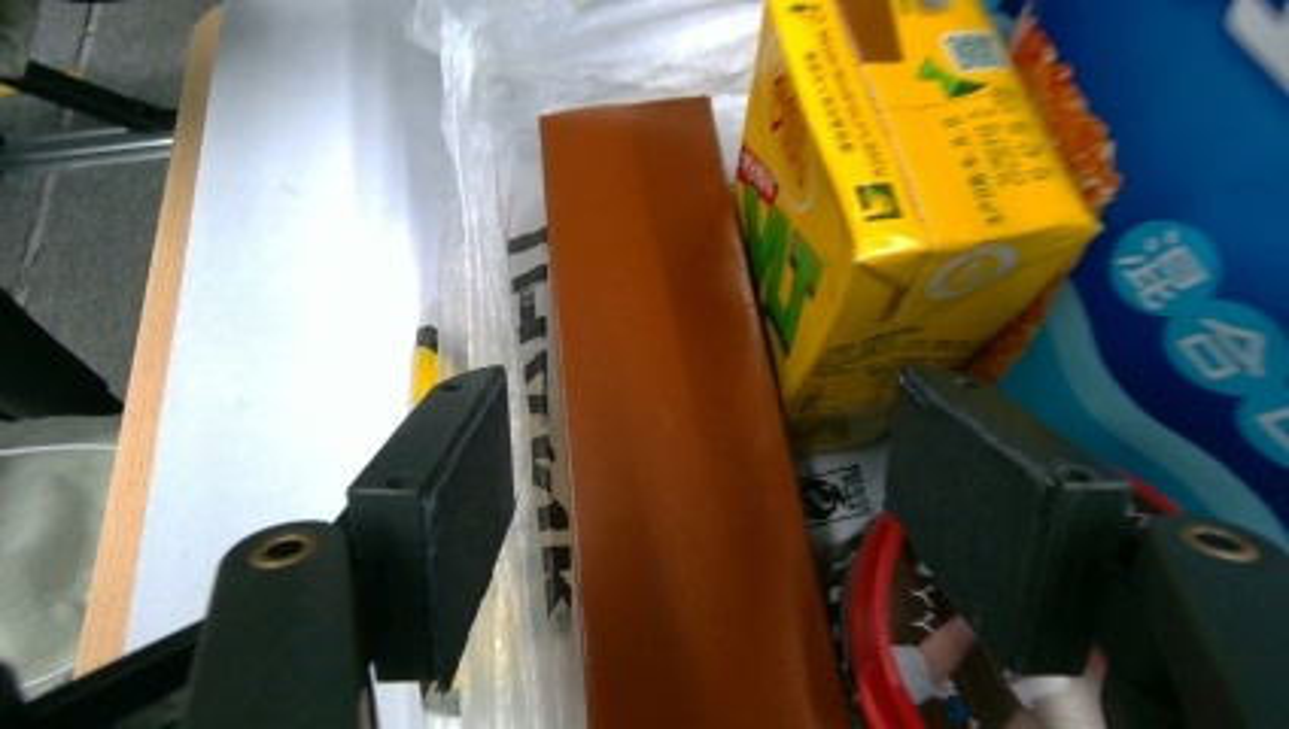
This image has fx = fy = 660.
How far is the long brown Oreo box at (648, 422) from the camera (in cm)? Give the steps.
Real span ≈ 4.6 cm
Edge pixels: (568, 430), (780, 411)
Span in the image = √((780 - 568)² + (430 - 411)²) = 213 px
Depth = focal length · real span / span in the image = 660 · 4.6 / 213 = 14.3 cm
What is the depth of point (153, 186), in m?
1.107
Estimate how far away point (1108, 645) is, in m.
0.064
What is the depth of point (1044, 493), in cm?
6.4
